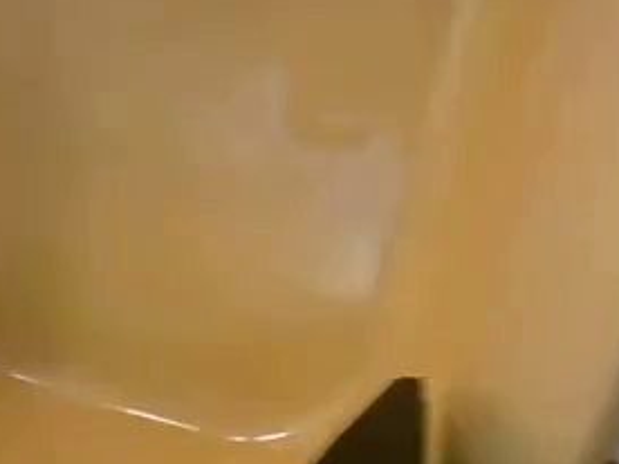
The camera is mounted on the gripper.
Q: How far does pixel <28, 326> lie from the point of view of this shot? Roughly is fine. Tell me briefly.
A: Relative to the camera, pixel <28, 326> sits at a depth of 21 cm.
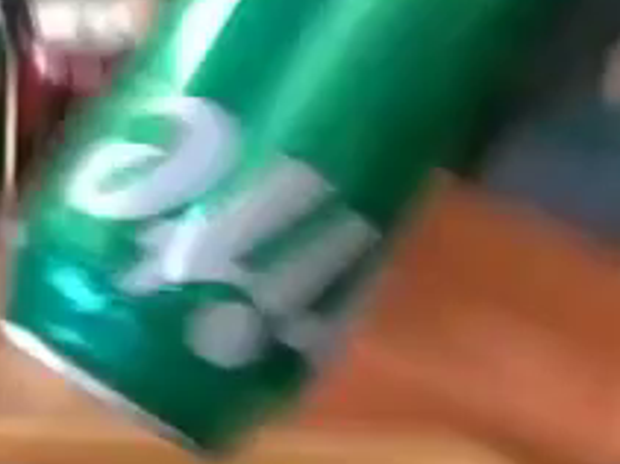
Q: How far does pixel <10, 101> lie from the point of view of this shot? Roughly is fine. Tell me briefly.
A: Relative to the camera, pixel <10, 101> sits at a depth of 53 cm.
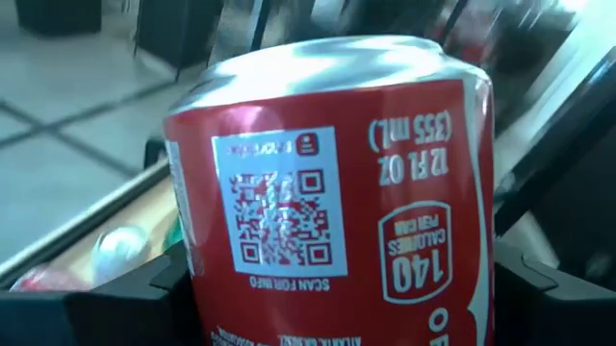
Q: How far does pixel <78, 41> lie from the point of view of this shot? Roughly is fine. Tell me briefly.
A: Relative to the camera, pixel <78, 41> sits at a depth of 280 cm.
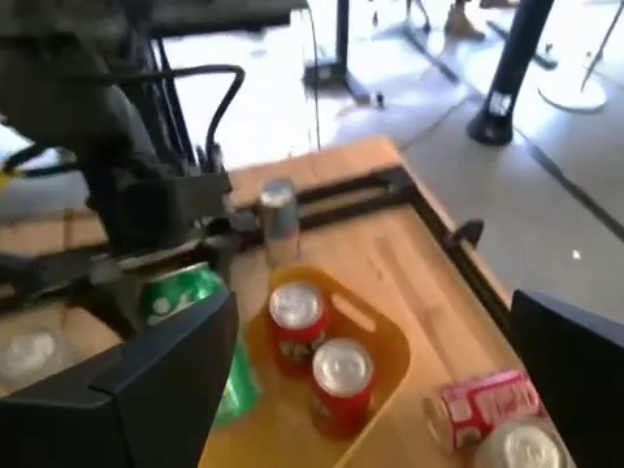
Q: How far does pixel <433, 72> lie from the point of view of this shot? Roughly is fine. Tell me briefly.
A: Relative to the camera, pixel <433, 72> sits at a depth of 273 cm.
